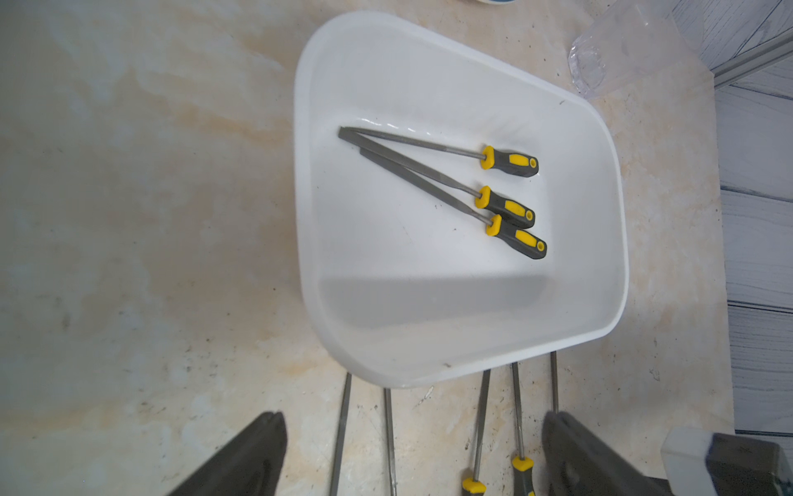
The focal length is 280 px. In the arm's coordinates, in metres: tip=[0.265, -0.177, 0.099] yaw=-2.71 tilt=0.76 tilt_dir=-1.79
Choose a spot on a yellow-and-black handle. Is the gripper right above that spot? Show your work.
Yellow-and-black handle: pixel (518, 164)
Going straight down, the gripper lands at: (372, 390)
Offset right in the image: about 0.147 m
Offset up in the image: about 0.136 m
Image right, in the arm's axes = (cos(yaw), sin(yaw)) = (cos(-2.71), sin(-2.71)) = (-0.908, -0.418)
Image up, in the arm's axes = (-sin(yaw), cos(yaw)) = (0.418, -0.908)
Move = offset right * image right + offset up * image up = 0.147 * (-0.908, -0.418) + 0.136 * (0.418, -0.908) = (-0.077, -0.185) m
New position = tip + move = (0.265, -0.177) + (-0.077, -0.185) = (0.188, -0.362) m
Length of the move = sqrt((-0.077)^2 + (-0.185)^2) = 0.200 m
Lined up (within 0.02 m)? 0.200 >= 0.02, so no
